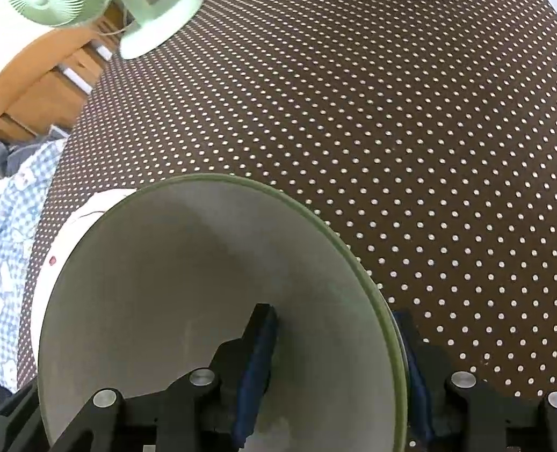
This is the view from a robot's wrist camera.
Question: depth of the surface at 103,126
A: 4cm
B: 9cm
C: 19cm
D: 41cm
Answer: D

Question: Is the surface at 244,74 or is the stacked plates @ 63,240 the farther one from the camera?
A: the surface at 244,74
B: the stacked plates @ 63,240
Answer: A

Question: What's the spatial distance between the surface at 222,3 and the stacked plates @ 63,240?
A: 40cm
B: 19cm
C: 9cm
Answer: A

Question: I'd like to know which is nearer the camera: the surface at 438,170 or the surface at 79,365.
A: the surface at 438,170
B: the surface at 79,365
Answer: B

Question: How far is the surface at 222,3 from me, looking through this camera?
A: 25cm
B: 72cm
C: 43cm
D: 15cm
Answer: C

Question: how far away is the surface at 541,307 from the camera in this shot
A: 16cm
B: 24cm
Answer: A

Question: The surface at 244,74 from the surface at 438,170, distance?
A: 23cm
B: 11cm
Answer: A

